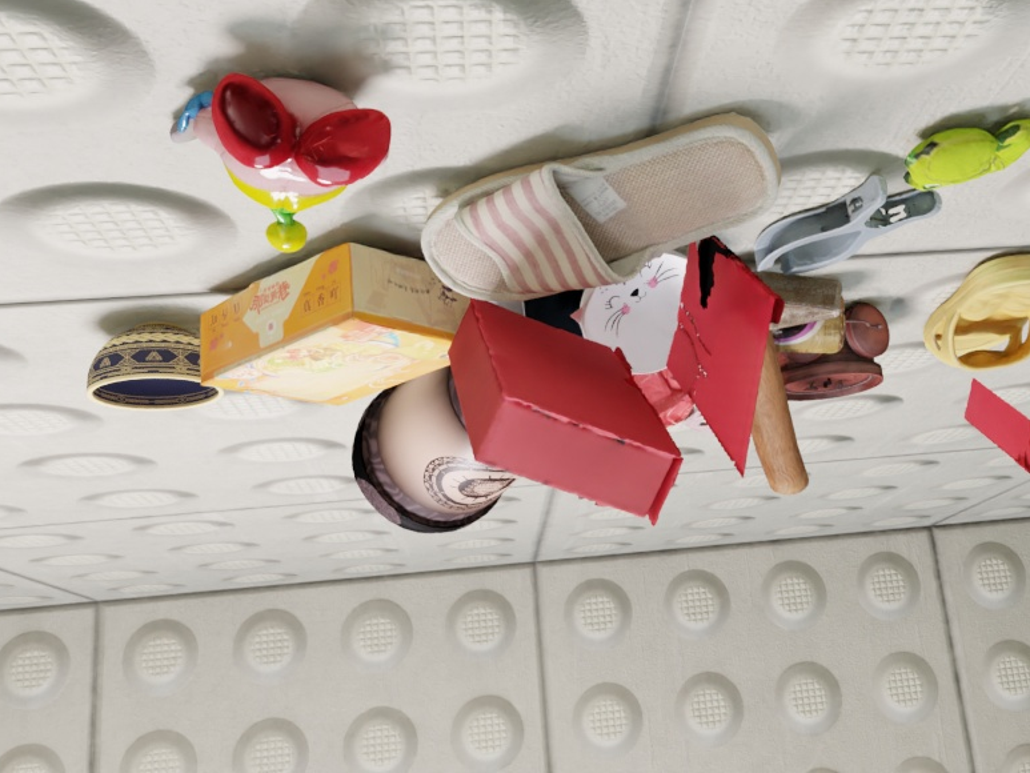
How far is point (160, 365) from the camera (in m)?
1.05
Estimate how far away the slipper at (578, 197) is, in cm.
84.2
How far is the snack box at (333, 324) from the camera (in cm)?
100.4
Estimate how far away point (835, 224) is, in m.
0.99
